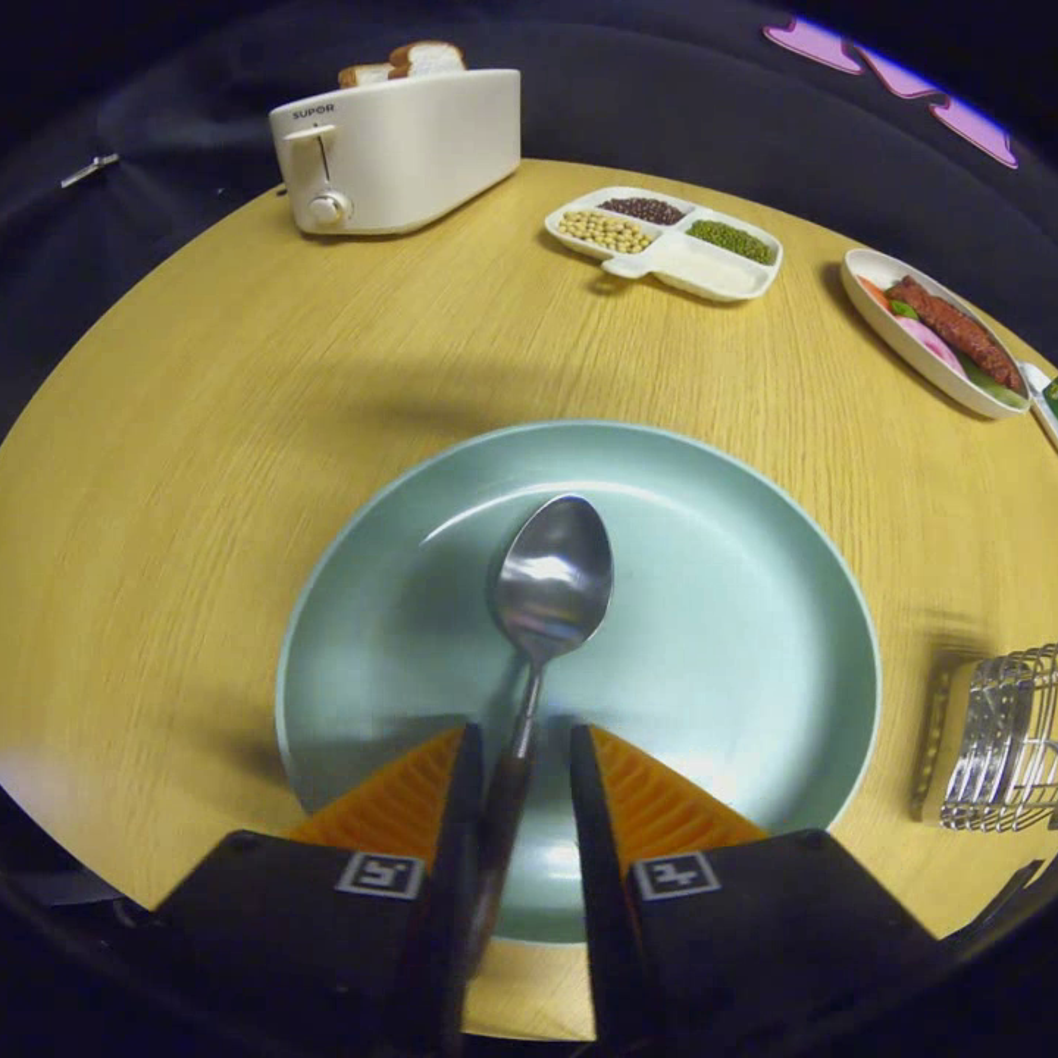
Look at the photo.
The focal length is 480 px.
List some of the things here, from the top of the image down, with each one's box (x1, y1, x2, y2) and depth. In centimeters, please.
- white divided dish: [544, 187, 783, 301], 24.5 cm
- white divided dish: [842, 248, 1029, 419], 27.8 cm
- light green plate: [276, 420, 880, 943], 16.0 cm

